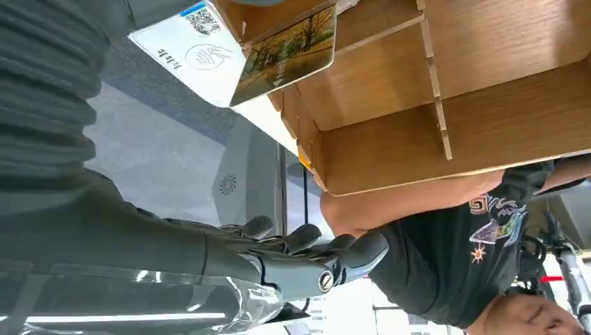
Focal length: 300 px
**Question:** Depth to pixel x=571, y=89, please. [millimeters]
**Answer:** 210 millimeters

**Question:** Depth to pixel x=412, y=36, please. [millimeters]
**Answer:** 211 millimeters

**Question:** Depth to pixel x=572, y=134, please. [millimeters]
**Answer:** 199 millimeters

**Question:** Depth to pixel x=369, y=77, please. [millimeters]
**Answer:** 246 millimeters

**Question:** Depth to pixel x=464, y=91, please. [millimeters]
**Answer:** 246 millimeters

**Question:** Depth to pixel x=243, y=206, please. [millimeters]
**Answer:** 1138 millimeters

